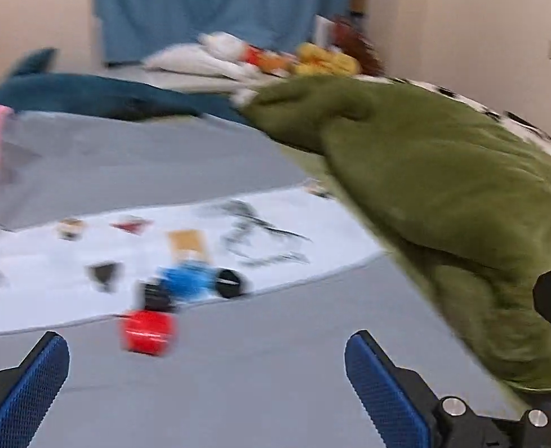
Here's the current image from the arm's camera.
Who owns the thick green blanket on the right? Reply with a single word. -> Unknown
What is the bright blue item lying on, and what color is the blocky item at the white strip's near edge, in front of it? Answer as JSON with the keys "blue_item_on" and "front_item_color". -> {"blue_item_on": "white strip", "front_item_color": "red"}
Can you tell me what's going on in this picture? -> A gripper is held over a grey surface where a few small colorful objects lie on and around a white strip, with a bunched-up green blanket to the right and plush-looking items at the back.
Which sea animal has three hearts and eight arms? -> An octopus has three hearts and eight arms.
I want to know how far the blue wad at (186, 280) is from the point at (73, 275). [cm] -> The distance of the blue wad at (186, 280) from the point at (73, 275) is about 20.6cm.
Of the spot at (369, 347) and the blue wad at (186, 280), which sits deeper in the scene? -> Comparing the blue wad at (186, 280) and the spot at (369, 347), the more distant object is the blue wad at (186, 280).
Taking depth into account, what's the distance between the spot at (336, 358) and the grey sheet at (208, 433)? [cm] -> The distance separating the spot at (336, 358) and the grey sheet at (208, 433) is roughly 22.3cm.
